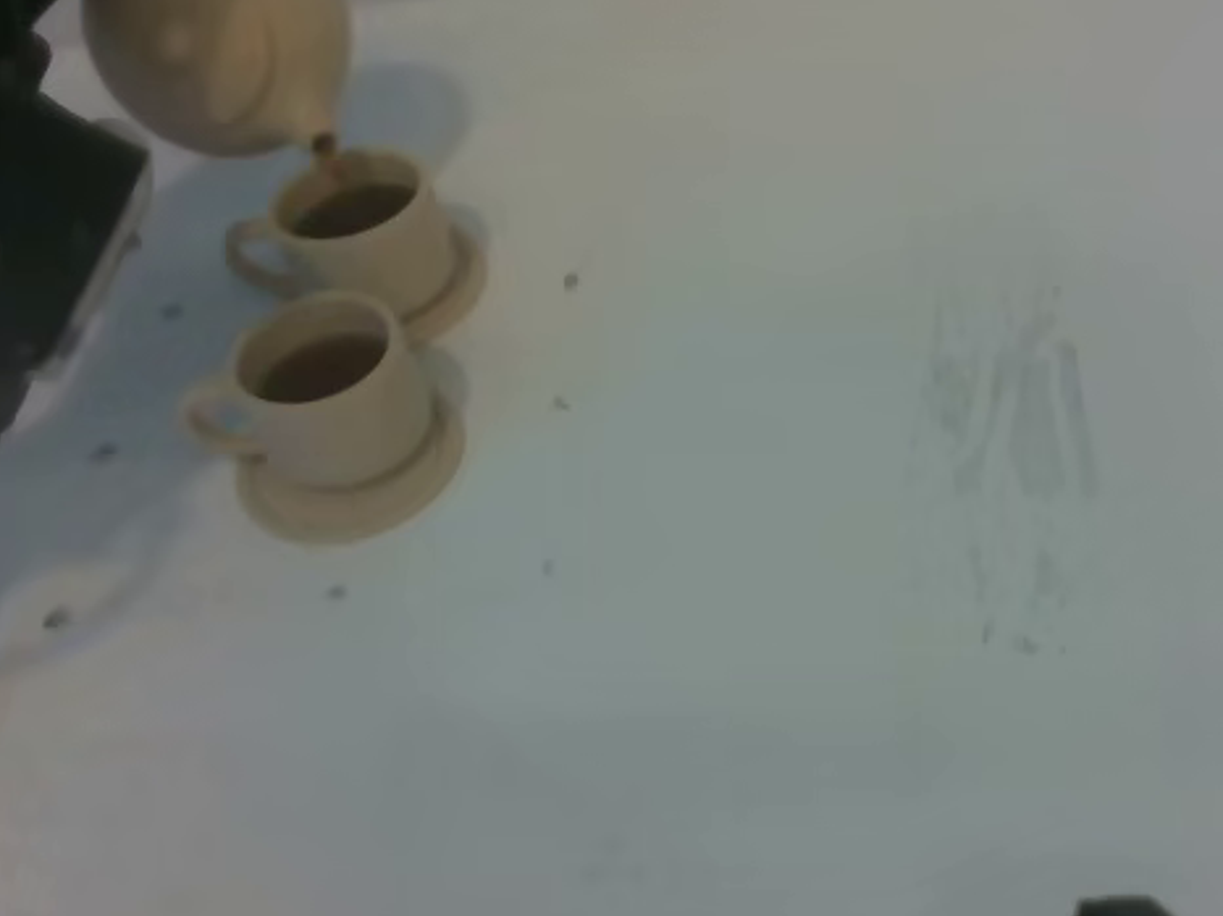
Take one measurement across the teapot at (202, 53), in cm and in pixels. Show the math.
True size ≈ 8.6 cm
Edges: (90, 53), (350, 53)
Size in pixels = 350 − 90 = 260 px
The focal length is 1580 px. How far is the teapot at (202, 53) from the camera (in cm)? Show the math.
Depth = focal length × true size / size in pixels = 1580 × 8.6 / 260 = 52.3 cm
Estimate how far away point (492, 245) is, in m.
0.612
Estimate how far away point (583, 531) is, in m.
0.508
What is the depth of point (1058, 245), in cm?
56.5
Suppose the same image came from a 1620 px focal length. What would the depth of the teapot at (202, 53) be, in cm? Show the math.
Depth = focal length × true size / size in pixels = 1620 × 8.6 / 260 = 53.6 cm
